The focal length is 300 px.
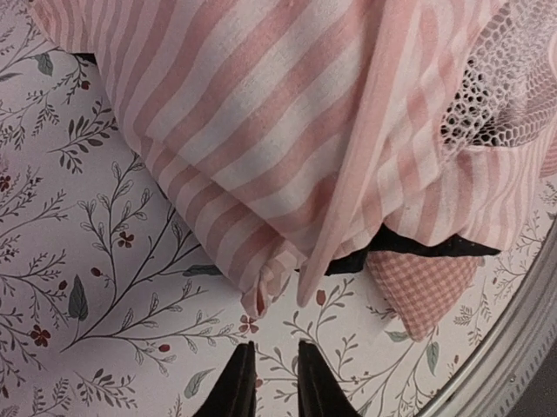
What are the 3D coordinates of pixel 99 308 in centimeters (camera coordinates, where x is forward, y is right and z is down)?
(17.5, -12.4, 7.3)

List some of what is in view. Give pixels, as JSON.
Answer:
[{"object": "black strip", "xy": [418, 248]}, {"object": "mesh", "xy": [496, 95]}]

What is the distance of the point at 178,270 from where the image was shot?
190 millimetres

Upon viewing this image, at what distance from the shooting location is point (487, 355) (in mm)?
222

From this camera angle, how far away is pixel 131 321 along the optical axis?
0.583ft

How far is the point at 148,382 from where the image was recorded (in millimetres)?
171

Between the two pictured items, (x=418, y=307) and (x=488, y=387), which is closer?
(x=418, y=307)

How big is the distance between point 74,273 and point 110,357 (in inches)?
2.58

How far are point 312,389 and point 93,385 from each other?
0.191 meters

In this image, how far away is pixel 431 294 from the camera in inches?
6.87

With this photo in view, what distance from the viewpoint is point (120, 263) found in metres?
0.183

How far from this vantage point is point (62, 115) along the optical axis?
191 millimetres

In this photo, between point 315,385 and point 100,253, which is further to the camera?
point 100,253

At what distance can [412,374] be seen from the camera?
0.205 m

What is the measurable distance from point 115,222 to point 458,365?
31.7cm

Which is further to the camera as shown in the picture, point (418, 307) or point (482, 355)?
point (482, 355)

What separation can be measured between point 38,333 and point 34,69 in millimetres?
228

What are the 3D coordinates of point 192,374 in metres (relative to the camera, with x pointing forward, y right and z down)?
(0.179, -0.058, 0.119)
